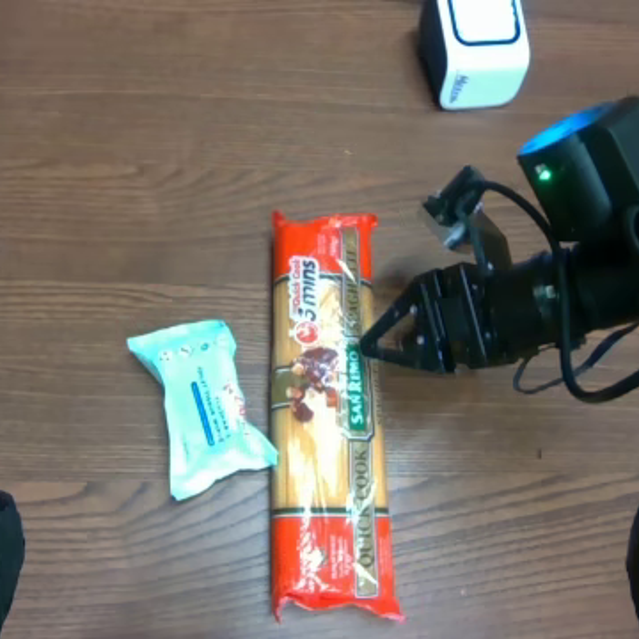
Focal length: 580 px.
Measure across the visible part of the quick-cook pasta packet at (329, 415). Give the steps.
Physical size ≈ 7.9 cm
Edge pixels: (272, 416), (379, 415)
Apparent size = √((379 - 272)² + (416 - 415)²) = 107 px
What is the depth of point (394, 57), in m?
0.623
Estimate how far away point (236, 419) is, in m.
0.410
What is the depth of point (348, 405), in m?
0.425
